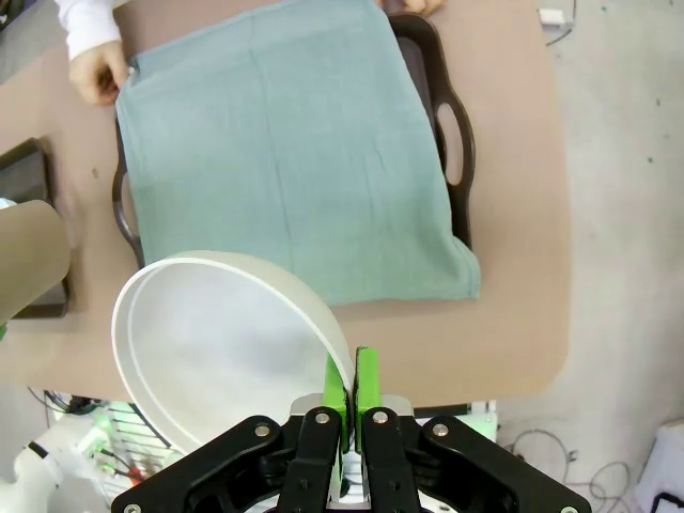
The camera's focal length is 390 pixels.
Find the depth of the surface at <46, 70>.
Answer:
Looks like 43.1 cm.
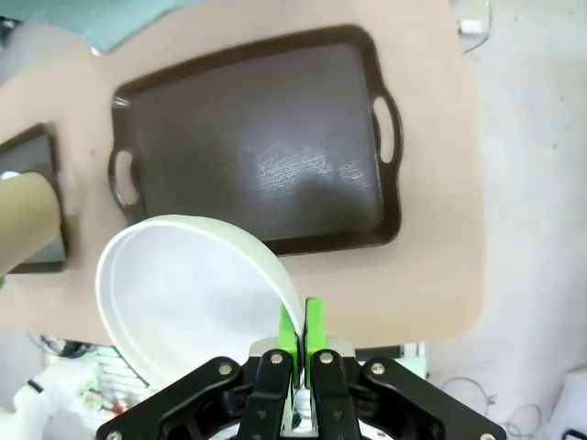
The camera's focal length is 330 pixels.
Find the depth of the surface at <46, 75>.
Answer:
Looks like 47.2 cm.
